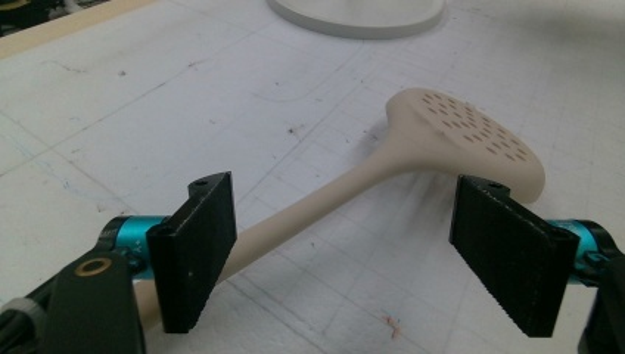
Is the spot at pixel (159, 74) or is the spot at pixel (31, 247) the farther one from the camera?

the spot at pixel (159, 74)

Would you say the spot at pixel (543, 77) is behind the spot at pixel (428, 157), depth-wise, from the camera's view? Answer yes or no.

yes

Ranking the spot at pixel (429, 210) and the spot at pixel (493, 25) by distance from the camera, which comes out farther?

the spot at pixel (493, 25)

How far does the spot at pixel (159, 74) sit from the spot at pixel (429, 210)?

approximately 23.2 centimeters

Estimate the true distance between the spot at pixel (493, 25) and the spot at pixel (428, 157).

approximately 29.4 centimeters

